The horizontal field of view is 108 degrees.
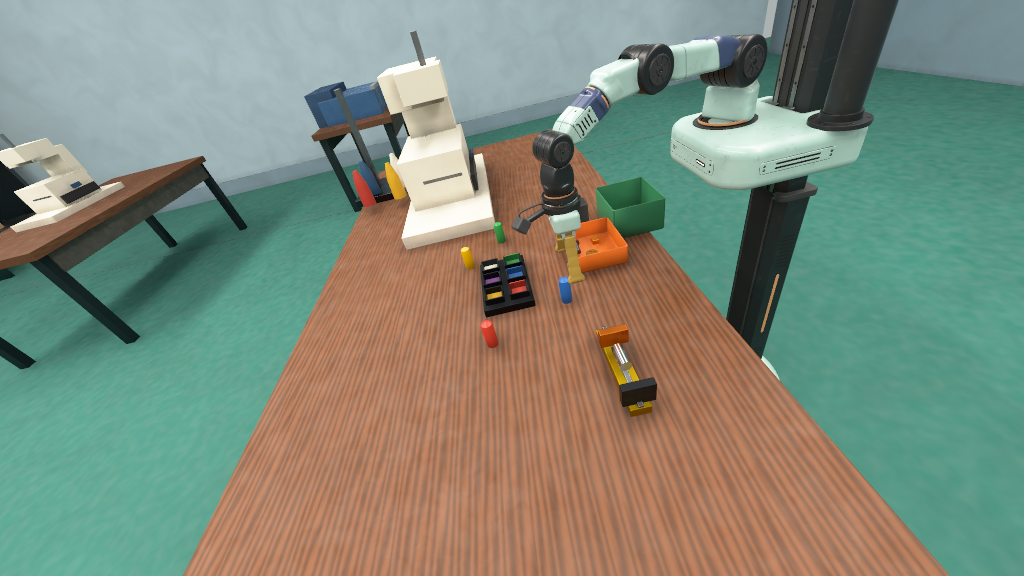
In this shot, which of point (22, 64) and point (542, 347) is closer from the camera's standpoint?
point (542, 347)

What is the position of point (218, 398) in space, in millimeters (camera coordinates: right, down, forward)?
(-1537, 579, 1963)

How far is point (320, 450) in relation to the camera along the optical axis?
0.68 metres

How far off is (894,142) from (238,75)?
20.605 feet

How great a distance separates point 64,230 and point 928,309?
4598 millimetres

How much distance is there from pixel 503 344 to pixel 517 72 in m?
4.79

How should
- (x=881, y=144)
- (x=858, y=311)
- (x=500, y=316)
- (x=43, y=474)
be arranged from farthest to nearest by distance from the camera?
(x=881, y=144) > (x=43, y=474) > (x=858, y=311) > (x=500, y=316)

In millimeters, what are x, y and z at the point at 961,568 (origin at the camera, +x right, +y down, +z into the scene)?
(1111, 693, 926)

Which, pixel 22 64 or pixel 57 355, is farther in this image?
pixel 22 64

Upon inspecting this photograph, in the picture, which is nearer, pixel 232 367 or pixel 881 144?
pixel 232 367

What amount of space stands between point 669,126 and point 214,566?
14.113ft

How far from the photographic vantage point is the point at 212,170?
16.193ft

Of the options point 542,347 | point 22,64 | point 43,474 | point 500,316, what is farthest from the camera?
point 22,64

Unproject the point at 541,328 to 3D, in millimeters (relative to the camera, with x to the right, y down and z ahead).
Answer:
(64, 87, 809)

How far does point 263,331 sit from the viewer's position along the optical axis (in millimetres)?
2367

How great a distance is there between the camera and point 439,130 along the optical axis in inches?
57.07

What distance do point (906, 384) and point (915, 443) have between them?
24.0 centimetres

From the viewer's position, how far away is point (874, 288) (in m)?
1.66

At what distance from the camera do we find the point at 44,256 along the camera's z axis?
7.216 feet

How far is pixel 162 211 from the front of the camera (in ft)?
16.84

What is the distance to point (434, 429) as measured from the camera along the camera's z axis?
665 millimetres

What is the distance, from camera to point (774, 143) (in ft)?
2.10

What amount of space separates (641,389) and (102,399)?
9.983ft
